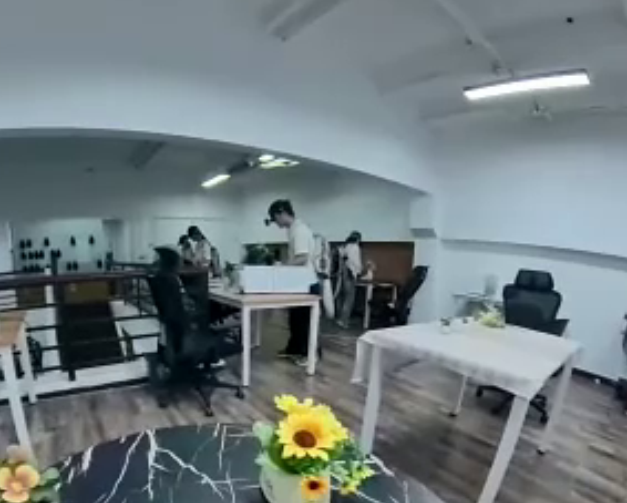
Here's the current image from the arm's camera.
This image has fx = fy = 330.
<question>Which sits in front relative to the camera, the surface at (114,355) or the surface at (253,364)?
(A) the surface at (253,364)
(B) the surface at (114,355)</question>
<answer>(B) the surface at (114,355)</answer>
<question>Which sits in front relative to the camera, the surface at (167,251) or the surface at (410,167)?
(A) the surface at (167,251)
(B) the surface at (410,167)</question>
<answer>(A) the surface at (167,251)</answer>
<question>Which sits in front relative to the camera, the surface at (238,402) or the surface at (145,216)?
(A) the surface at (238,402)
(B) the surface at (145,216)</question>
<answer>(A) the surface at (238,402)</answer>
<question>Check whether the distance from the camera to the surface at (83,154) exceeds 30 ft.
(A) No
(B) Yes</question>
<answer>(A) No</answer>
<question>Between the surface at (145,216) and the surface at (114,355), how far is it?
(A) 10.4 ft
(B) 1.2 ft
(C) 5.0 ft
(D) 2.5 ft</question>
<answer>(A) 10.4 ft</answer>
